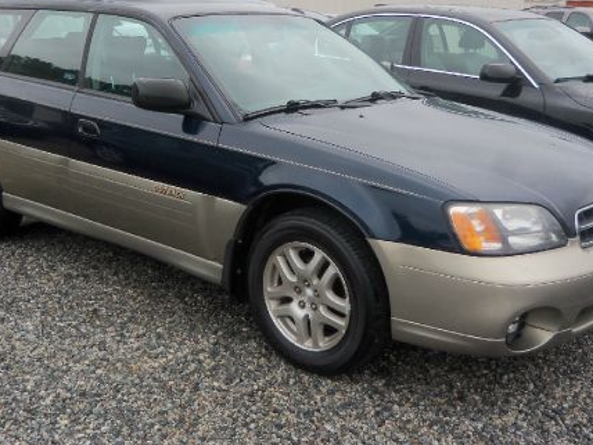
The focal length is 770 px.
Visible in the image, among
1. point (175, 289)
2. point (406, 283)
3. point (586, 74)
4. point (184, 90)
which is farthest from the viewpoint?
point (586, 74)

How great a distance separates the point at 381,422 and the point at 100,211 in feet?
6.42

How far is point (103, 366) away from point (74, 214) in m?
1.19

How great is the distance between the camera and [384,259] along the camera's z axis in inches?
122

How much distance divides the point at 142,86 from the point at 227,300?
1319 millimetres

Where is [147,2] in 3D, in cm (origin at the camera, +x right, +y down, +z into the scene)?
(-83, -122, 420)

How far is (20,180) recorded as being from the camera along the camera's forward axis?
4610 mm

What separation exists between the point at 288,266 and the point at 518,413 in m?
1.13

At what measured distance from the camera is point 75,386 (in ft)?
10.9

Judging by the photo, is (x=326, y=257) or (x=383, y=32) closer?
(x=326, y=257)

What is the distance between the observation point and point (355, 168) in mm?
3201

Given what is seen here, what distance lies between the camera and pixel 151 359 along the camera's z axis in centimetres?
356

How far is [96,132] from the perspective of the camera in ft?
13.3

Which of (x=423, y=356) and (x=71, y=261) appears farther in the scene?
(x=71, y=261)

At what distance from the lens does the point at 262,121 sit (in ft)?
11.8

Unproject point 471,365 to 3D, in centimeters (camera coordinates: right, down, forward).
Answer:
(81, 66, 360)

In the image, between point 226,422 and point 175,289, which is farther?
point 175,289

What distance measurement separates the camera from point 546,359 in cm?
366

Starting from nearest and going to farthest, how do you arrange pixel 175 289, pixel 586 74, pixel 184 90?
1. pixel 184 90
2. pixel 175 289
3. pixel 586 74

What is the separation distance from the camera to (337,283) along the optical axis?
3.33m

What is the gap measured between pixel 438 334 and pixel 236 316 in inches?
52.1

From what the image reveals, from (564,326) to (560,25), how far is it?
13.8 feet

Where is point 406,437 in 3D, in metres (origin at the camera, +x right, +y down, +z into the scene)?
(0.42, 0.83, 3.03)
